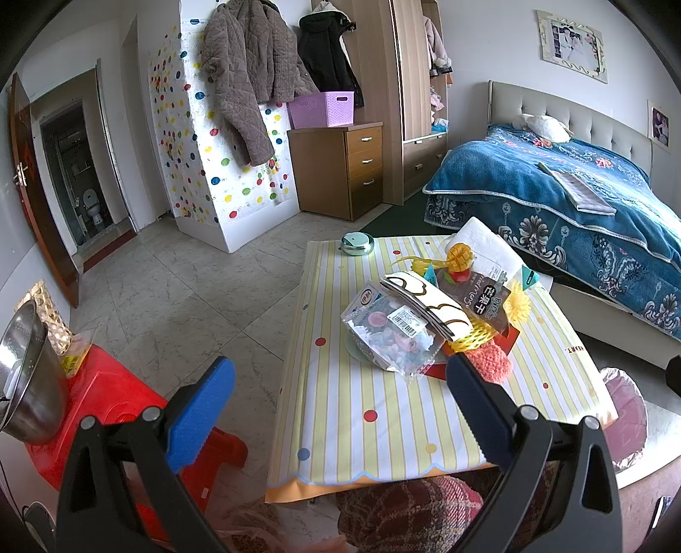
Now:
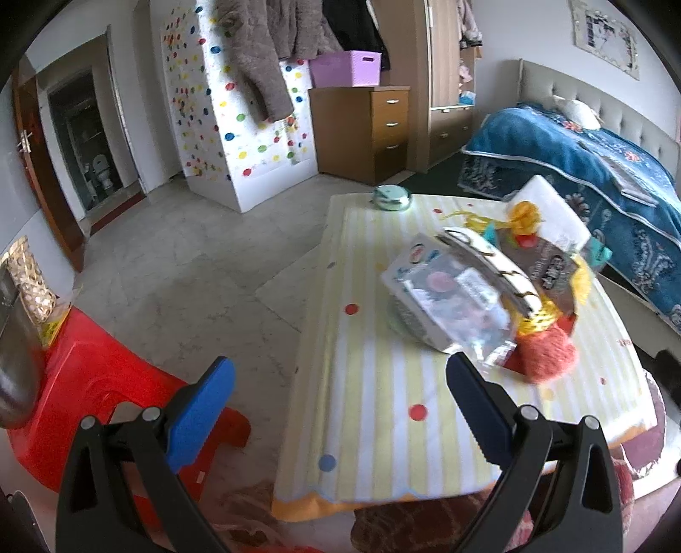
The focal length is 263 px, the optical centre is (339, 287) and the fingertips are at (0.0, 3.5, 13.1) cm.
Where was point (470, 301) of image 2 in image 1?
[398, 332]
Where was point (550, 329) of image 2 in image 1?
[486, 346]
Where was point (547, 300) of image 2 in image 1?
[482, 322]
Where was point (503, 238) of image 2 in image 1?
[442, 275]
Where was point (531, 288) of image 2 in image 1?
[462, 315]
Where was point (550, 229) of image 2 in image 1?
[482, 263]
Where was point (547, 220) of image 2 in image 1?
[480, 256]
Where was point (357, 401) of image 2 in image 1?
[324, 409]
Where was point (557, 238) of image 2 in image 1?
[489, 271]
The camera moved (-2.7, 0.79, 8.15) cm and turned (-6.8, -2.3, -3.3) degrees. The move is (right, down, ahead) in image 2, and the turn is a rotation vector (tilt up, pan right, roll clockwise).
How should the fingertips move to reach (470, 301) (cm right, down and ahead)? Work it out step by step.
In image 1: (398, 332)
Lens distortion: too large to triangulate
Estimated depth ~ 17.2 cm
Right of the camera ~ 9.4 cm
Down from the camera ~ 1.0 cm
Offset = (right, down, depth) - fingertips = (9.4, 1.0, 17.2) - (0.0, 3.5, 13.1) = (9.4, -2.5, 4.1) cm
Between the fingers? no
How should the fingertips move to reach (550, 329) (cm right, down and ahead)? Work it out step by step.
In image 1: (486, 346)
Lens distortion: too large to triangulate
Estimated depth ~ 20.4 cm
Right of the camera ~ 21.8 cm
Down from the camera ~ 4.4 cm
Offset = (right, down, depth) - fingertips = (21.8, 4.4, 20.4) - (0.0, 3.5, 13.1) = (21.8, 0.9, 7.3) cm
Between the fingers? no
